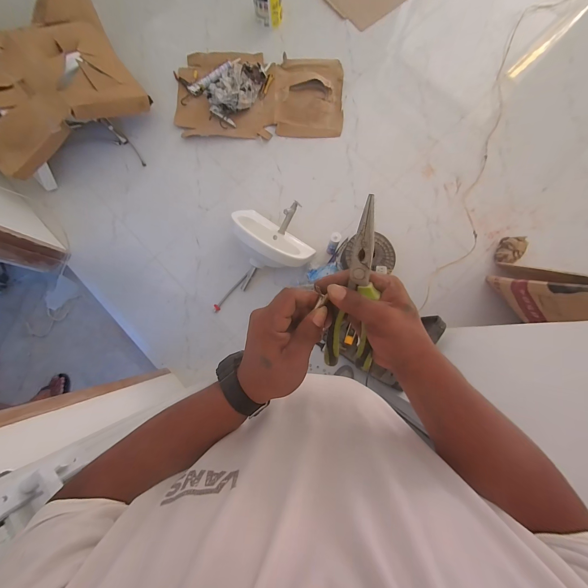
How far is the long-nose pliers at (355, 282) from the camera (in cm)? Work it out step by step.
Edge pixels: (374, 207), (356, 363)
Real span parallel to the image plane ≈ 16.5 cm
Span in pixels = √((374 − 356)² + (363 − 207)²) = 157 px
Focal length ≈ 270 px
Distance = focal length × real span / span in pixels = 270 × 16.5 / 157 = 28.4 cm
